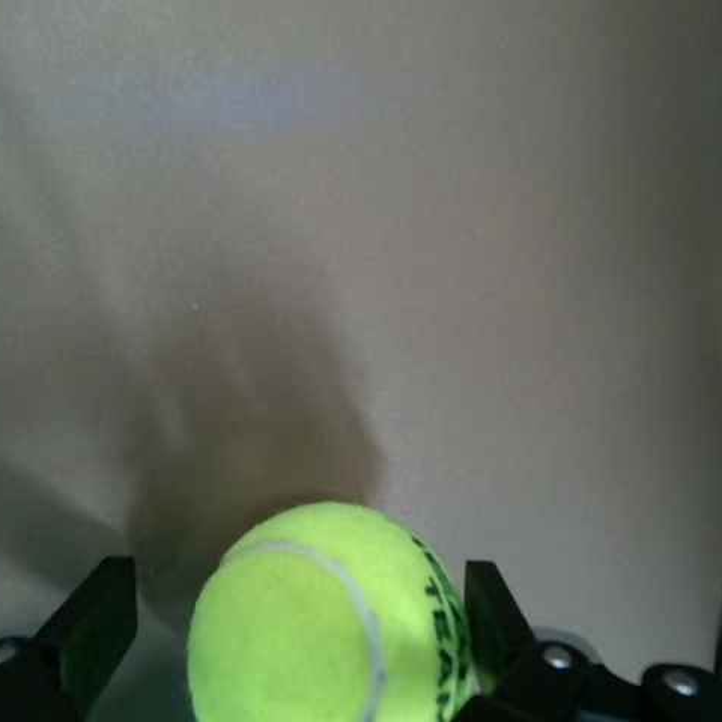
The straight-line distance between the gripper tips and the tennis ball is 2 inches.
